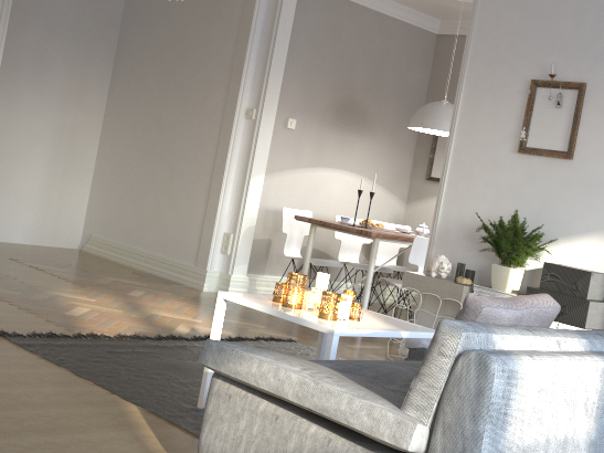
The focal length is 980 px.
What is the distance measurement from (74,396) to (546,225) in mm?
3095

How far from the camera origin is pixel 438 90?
9.37 metres

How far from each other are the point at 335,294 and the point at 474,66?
9.73ft

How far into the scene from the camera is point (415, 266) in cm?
937

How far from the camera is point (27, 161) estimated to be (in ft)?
29.4

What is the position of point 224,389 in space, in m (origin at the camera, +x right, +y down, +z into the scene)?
(-0.24, 0.51, 3.09)

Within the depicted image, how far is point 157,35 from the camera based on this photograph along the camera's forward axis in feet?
29.2

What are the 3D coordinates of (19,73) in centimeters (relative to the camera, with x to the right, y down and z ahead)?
(-249, -136, 879)

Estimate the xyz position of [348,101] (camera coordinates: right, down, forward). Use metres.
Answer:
(0.42, -1.13, 8.78)

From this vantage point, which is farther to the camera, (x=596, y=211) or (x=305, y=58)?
(x=305, y=58)

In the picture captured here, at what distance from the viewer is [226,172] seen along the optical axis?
26.2 ft

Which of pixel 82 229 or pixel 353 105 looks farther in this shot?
pixel 82 229

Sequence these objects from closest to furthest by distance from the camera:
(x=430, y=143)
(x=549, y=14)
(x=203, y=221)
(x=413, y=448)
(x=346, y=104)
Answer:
(x=413, y=448) < (x=549, y=14) < (x=203, y=221) < (x=346, y=104) < (x=430, y=143)

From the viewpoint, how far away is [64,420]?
3699 millimetres

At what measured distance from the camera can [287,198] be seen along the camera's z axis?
8.48 metres

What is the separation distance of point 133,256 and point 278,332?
2.57 m

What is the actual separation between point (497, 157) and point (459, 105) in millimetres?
488

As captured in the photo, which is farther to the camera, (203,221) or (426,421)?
(203,221)

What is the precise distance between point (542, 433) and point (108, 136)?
7.32 metres

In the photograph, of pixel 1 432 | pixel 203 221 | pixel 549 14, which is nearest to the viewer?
pixel 1 432

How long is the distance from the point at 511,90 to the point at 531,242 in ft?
3.43

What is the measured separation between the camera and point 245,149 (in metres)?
8.04

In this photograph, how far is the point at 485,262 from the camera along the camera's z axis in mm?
6195
